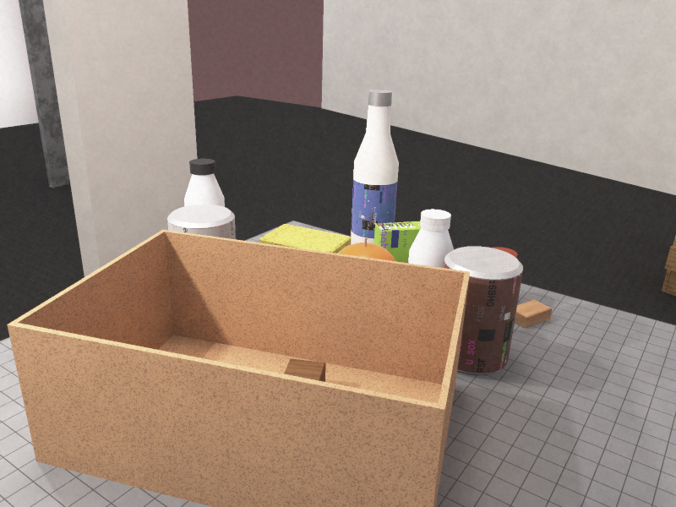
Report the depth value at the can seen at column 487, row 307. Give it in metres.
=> 0.543 m
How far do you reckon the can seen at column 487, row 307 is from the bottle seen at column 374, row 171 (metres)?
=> 0.286 m
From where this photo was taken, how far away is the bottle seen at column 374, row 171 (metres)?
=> 0.765 m
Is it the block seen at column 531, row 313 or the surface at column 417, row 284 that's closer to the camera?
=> the surface at column 417, row 284
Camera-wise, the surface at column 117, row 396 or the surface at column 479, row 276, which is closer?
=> the surface at column 117, row 396
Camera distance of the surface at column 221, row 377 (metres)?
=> 0.370 m
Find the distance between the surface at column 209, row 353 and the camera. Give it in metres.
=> 0.592 m
